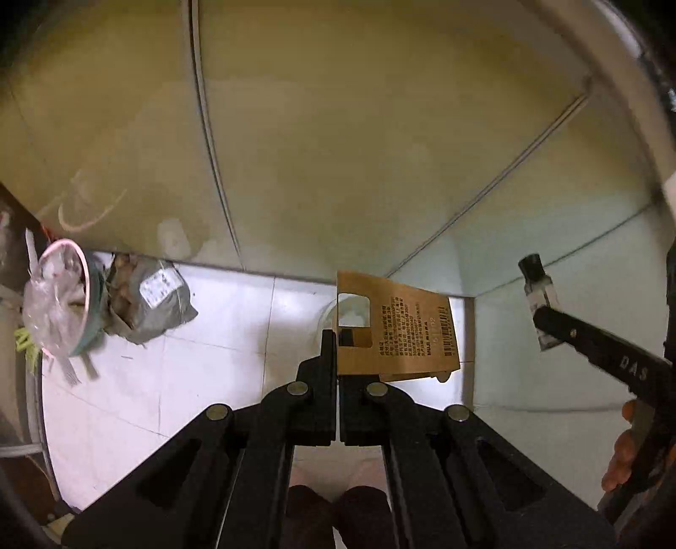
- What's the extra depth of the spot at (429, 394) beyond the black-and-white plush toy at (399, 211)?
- no black-and-white plush toy in this image
- How far into the scene is the spot at (249, 189), counting from the camera?
- approx. 33.4 centimeters
- Point to a grey parcel bag, then give the depth in cm.
- (156, 302), 51.7 centimeters
